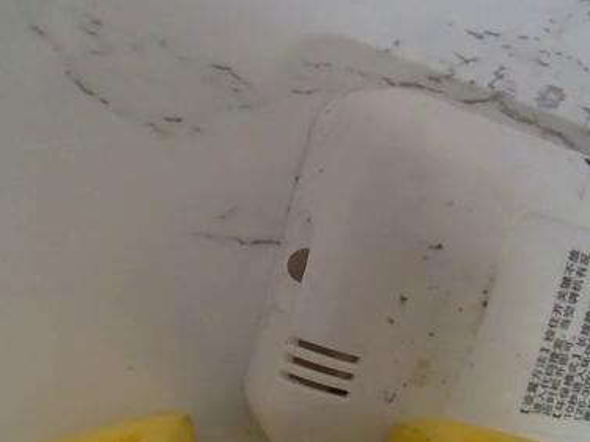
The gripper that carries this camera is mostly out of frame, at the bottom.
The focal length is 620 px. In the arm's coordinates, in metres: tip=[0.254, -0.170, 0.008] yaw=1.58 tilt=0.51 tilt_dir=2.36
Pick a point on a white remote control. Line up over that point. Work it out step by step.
White remote control: at (458, 282)
Where the gripper would land: (304, 439)
Gap right in the picture ~ 0.016 m
Gap up in the picture ~ 0.027 m
Picture right, in the arm's axes = (cos(yaw), sin(yaw)) = (cos(1.58), sin(1.58)) = (-0.009, 1.000)
Picture up, in the arm's axes = (-sin(yaw), cos(yaw)) = (-1.000, -0.009)
Move = gap right * picture right + gap up * picture up = 0.016 * (-0.009, 1.000) + 0.027 * (-1.000, -0.009) = (-0.027, 0.016) m
Goal = tip + move = (0.254, -0.170) + (-0.027, 0.016) = (0.227, -0.154) m
Distance to move = sqrt((-0.027)**2 + 0.016**2) = 0.031 m
Lined up already (within 0.02 m)? 0.031 >= 0.02, so no
